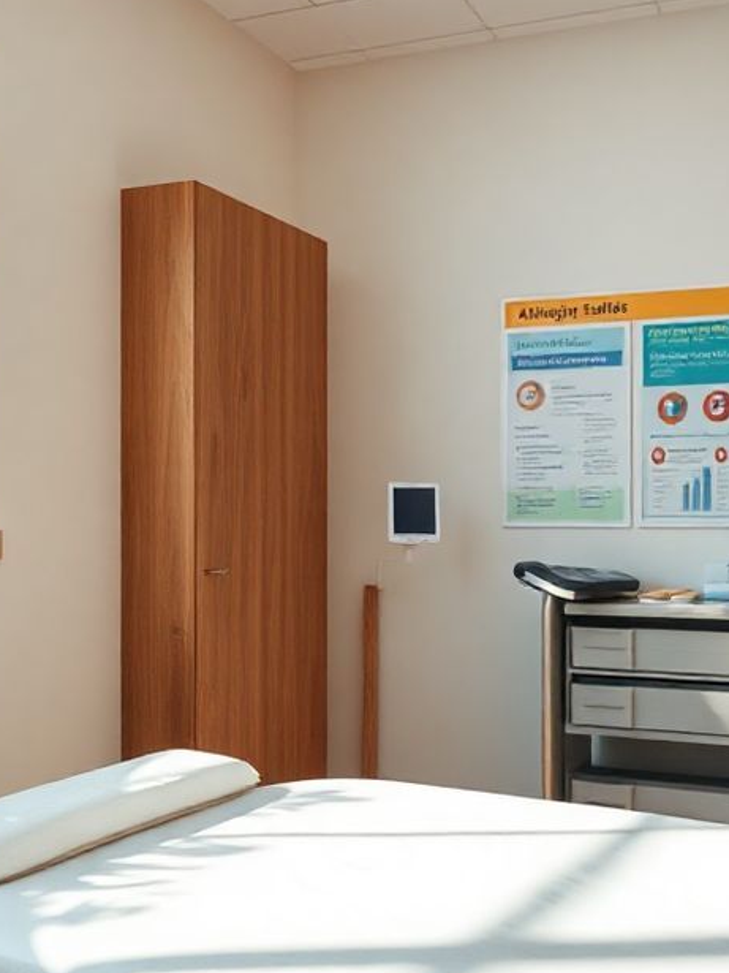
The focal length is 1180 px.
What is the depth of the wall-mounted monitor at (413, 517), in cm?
377.0
